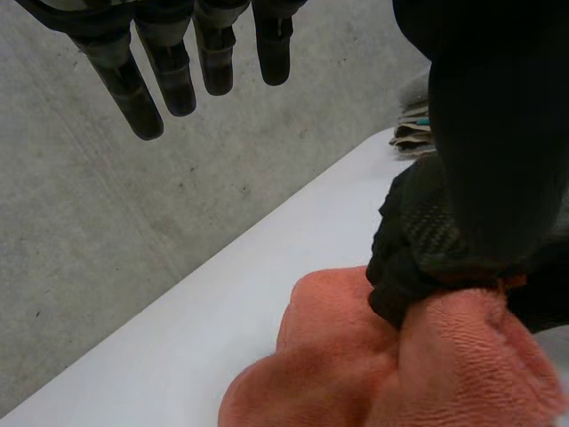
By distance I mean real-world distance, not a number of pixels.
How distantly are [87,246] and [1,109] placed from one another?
0.239 meters

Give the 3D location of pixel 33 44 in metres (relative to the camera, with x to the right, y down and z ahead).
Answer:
(-0.391, -0.268, 0.537)

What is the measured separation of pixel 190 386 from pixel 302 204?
42.7 cm

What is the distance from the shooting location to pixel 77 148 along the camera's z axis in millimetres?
573

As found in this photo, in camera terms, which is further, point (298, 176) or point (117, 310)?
point (298, 176)

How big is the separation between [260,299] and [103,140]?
393 mm

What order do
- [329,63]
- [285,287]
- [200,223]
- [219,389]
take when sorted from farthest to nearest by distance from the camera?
[329,63] > [200,223] > [285,287] > [219,389]

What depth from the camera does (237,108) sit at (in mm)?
733

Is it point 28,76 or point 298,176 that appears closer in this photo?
point 28,76

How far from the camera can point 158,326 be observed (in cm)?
53.3

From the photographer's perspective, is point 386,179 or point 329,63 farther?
point 329,63

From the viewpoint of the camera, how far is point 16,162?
528mm

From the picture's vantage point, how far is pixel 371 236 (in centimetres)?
45.8

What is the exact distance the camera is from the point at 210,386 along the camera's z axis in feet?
1.152

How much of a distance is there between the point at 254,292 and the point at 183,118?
1.249 ft

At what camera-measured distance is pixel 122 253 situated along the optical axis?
0.615m

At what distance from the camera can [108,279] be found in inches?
23.73

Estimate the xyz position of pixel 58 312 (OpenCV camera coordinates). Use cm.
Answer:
(-36.9, 15.6, 56.2)

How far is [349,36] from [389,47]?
157 mm

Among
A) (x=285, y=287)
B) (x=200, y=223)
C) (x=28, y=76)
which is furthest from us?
(x=200, y=223)

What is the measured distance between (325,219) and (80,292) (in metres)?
0.428

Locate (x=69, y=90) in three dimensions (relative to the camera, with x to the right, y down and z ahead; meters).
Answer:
(-0.352, -0.206, 0.565)

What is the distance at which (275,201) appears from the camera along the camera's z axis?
31.09 inches
